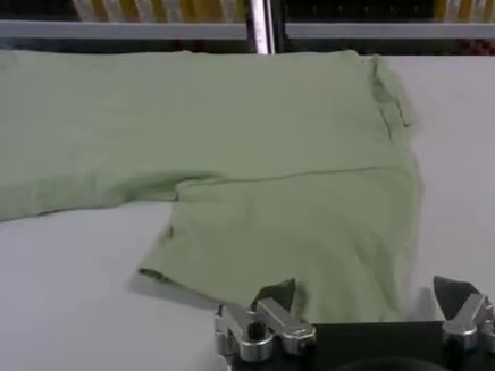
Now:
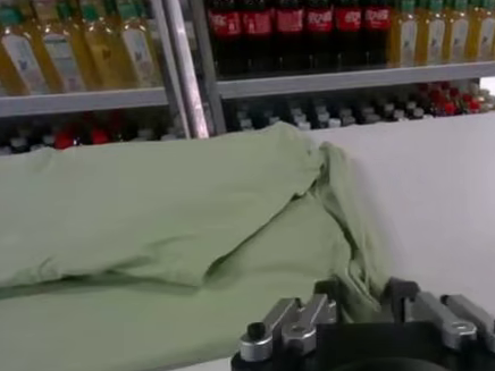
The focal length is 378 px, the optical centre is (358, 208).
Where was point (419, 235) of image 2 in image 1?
[426, 115]
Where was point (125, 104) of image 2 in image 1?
[212, 36]
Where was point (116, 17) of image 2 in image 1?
out of view
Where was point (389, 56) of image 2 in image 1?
[436, 11]
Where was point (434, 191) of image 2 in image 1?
[442, 96]
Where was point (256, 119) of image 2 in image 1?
hidden
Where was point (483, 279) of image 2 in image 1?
[458, 137]
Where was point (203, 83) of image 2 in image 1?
[275, 23]
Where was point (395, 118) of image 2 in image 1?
hidden
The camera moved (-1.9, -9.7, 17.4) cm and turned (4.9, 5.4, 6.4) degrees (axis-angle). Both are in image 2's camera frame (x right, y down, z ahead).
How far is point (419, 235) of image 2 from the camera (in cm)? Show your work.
In image 1: (426, 115)
Lens distortion: small
With the camera's turn undone = (426, 115) rotated by (-4.9, -5.4, -6.4) degrees = (380, 145)
Parallax in y = 145 - 235 = -90 px
Pixels from centre = 145 - 208 = -63 px
Depth = (focal length * move down - pixels from centre * move ahead) / parallax = (378 * (-9.7) - (-63) * 17.4) / (-90) = (-3666.6 - (-1096.2)) / (-90) = -2570.4 / (-90) = 28.6 cm
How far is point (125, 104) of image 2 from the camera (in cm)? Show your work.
In image 1: (212, 36)
Lens distortion: small
With the camera's turn undone = (212, 36) rotated by (-4.9, -5.4, -6.4) degrees = (158, 86)
Parallax in x = 158 - 125 = 33 px
Pixels from centre = 158 - 358 = -200 px
Depth = (focal length * move right - pixels from centre * move ahead) / parallax = (378 * (-1.9) - (-200) * 17.4) / 33 = (-718.2 - (-3480)) / 33 = 2761.8 / 33 = 83.7 cm
